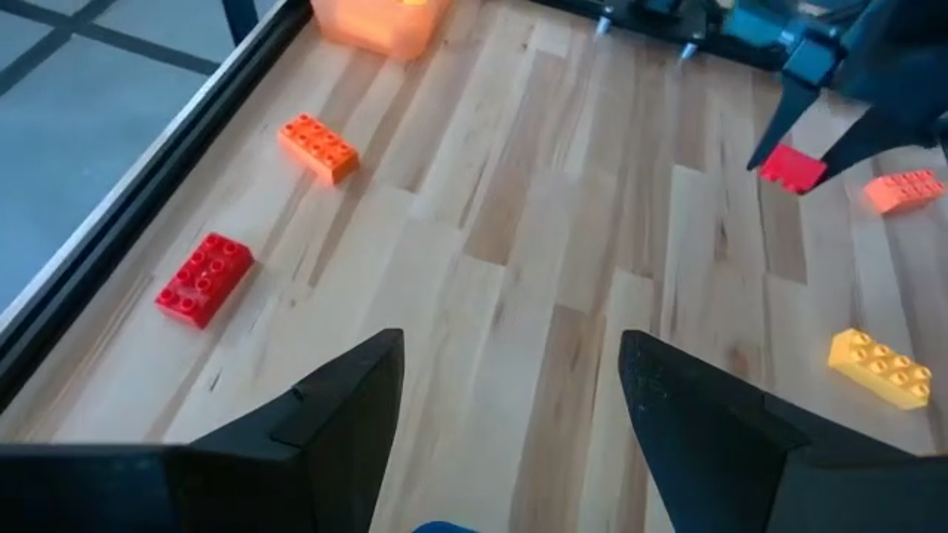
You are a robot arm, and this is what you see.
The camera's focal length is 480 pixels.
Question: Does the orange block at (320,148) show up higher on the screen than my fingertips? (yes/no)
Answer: Yes

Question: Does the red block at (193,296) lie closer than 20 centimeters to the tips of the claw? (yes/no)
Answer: No

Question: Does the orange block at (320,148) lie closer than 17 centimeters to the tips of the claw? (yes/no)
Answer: No

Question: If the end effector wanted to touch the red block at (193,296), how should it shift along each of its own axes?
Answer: Left 20.3 centimeters, then down 7.1 centimeters, then forward 20.1 centimeters

